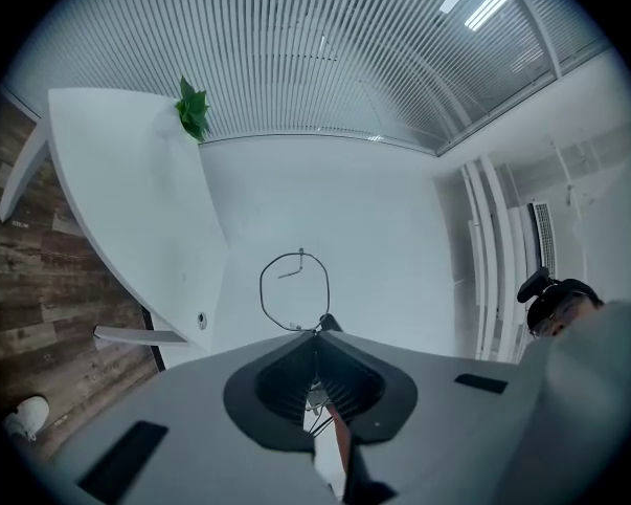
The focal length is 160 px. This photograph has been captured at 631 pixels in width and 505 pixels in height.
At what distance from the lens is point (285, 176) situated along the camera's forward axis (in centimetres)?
97.0

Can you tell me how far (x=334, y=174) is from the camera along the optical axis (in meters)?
1.049

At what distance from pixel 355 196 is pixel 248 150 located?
751mm

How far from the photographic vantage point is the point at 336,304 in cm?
94.3

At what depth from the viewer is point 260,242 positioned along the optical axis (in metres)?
0.903

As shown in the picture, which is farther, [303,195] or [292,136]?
[303,195]

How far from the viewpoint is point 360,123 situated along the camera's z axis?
0.746 meters

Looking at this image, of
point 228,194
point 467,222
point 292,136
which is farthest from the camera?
point 467,222

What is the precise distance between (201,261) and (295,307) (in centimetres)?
56.2

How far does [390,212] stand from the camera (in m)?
1.127

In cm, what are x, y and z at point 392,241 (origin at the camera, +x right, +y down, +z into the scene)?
(57.4, -8.2, 109.5)

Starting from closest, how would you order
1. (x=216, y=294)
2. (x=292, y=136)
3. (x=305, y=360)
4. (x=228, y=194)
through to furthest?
(x=305, y=360)
(x=216, y=294)
(x=292, y=136)
(x=228, y=194)

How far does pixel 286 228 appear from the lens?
3.100ft

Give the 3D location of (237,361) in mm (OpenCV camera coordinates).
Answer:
(-40, 55, 66)

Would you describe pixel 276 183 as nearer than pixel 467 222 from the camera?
Yes

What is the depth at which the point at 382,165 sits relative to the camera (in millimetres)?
1100

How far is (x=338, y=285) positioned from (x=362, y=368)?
0.921 meters

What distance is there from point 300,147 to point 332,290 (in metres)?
0.892

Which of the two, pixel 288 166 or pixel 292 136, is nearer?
pixel 292 136

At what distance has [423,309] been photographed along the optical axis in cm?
108.9

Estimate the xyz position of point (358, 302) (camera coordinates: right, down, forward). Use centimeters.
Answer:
(27.7, 32.4, 97.5)

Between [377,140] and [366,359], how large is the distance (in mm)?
1154

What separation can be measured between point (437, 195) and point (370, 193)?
853mm
